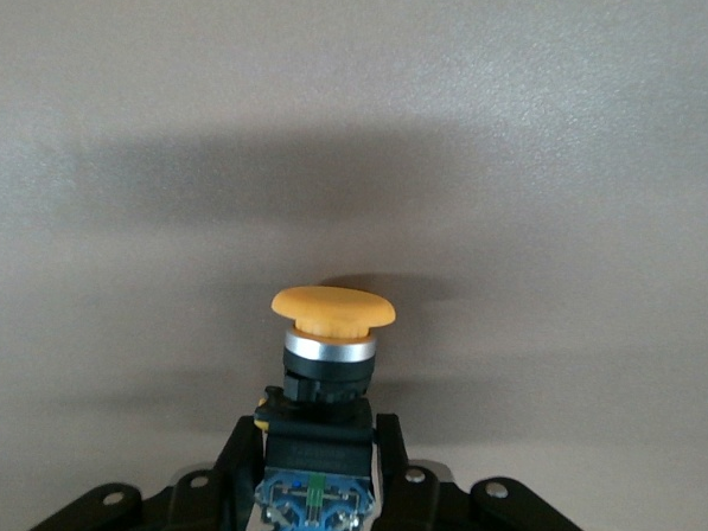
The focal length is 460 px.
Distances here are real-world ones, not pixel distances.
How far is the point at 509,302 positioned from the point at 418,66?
0.272 ft

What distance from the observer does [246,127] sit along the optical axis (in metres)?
0.152

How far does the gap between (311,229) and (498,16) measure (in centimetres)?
8.7

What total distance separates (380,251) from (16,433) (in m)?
0.178

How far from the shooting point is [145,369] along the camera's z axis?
0.180m

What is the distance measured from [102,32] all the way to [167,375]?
124 mm

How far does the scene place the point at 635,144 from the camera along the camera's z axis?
0.141m

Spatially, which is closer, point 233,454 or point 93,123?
point 233,454

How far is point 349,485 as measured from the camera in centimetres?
14.2

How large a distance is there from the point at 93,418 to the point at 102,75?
0.136 meters

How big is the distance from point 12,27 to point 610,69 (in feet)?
0.629

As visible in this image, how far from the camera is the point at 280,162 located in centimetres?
15.4

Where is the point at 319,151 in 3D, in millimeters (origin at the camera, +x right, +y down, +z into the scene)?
(-11, -38, 152)

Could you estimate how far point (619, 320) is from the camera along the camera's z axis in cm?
15.5

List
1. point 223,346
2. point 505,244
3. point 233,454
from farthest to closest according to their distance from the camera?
point 223,346, point 505,244, point 233,454

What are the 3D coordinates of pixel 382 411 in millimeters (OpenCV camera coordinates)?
(11, 56, 174)

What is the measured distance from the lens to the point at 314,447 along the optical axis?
0.143 metres

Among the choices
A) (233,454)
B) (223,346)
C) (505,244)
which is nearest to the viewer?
(233,454)

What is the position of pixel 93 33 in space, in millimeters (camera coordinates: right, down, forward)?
(-86, -76, 149)

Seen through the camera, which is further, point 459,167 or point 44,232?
point 44,232

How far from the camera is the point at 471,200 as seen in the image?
0.151 meters

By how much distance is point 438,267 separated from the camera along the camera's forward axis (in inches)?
6.20

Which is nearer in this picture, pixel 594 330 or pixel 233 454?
pixel 233 454
